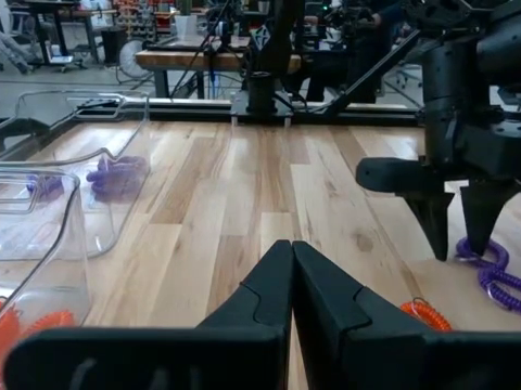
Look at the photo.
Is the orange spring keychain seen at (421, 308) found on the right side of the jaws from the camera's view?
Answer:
Yes
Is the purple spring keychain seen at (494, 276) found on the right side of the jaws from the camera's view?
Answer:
Yes
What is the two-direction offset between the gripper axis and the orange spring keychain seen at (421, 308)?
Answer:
Right: 11.3 cm, then down: 11.9 cm
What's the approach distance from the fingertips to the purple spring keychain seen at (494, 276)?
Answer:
17.9 cm
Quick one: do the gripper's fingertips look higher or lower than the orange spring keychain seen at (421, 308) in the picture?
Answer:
Higher
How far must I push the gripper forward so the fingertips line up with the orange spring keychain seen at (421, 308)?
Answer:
13.3 cm
